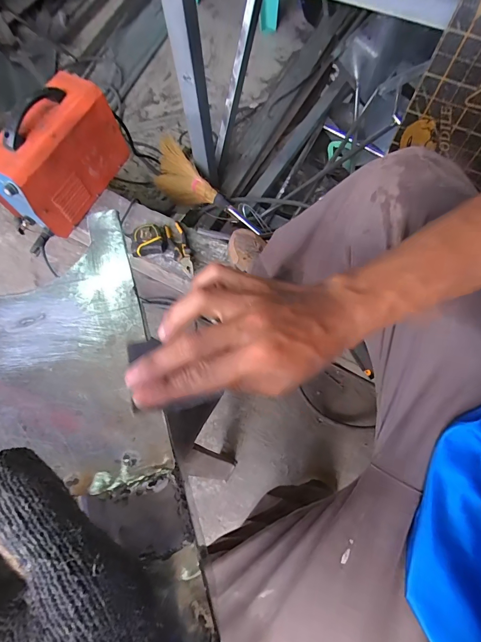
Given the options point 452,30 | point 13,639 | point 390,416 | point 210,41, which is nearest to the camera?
point 13,639

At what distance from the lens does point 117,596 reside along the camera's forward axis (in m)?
0.130

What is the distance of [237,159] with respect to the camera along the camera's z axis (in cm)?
114.0

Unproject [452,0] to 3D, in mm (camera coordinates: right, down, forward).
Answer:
(284, -429, 435)

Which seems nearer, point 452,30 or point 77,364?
point 77,364

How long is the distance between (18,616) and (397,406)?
331 millimetres

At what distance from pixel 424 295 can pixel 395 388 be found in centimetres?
12.9

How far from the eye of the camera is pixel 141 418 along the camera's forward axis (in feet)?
0.739

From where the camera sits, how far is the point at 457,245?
0.848ft

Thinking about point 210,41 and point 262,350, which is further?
point 210,41

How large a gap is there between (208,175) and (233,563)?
977mm

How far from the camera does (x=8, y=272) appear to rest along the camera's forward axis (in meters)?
0.973

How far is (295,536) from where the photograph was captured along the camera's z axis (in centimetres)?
34.0

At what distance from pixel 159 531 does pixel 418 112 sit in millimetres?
643

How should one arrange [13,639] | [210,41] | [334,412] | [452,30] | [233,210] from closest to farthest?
1. [13,639]
2. [452,30]
3. [334,412]
4. [233,210]
5. [210,41]

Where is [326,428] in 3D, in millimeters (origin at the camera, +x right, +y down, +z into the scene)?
(214, 268, 808)

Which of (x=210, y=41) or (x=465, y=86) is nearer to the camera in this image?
(x=465, y=86)

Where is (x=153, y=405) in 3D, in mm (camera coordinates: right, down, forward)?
(-59, 58, 223)

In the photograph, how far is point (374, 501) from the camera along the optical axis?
0.324 m

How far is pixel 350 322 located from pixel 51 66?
217.2 cm

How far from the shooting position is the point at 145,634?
13.5cm

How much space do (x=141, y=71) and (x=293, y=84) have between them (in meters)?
0.764

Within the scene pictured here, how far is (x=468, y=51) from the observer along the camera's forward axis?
0.438 metres
